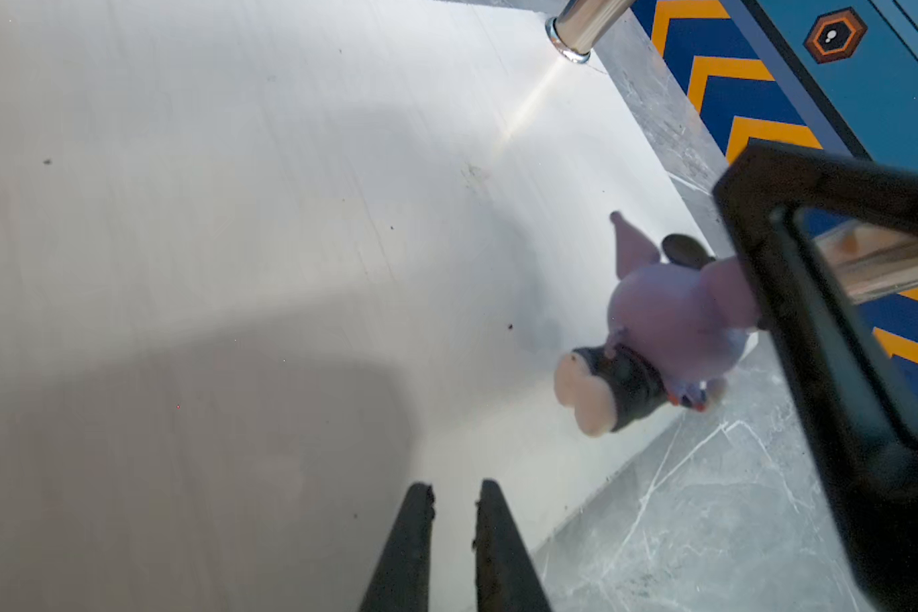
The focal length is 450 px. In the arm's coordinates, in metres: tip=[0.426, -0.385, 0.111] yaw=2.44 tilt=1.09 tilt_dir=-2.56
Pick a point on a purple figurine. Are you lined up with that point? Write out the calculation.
Purple figurine: at (683, 305)
Spot straight below the gripper: (406, 511)
Gap right in the image ≈ 0.051 m
Gap up in the image ≈ 0.042 m
Image right, in the arm's axes = (cos(yaw), sin(yaw)) = (cos(2.44), sin(2.44)) = (-0.764, 0.645)
Image up, in the arm's axes = (-sin(yaw), cos(yaw)) = (-0.645, -0.764)
Move = gap right × image right + gap up × image up = 0.051 × (-0.764, 0.645) + 0.042 × (-0.645, -0.764) = (-0.066, 0.001) m
Target = tip + move = (0.426, -0.385) + (-0.066, 0.001) = (0.360, -0.384) m
Length of the move = √((-0.066)² + 0.001²) = 0.066 m
Lined up (within 0.02 m)? 0.066 ≥ 0.02, so no
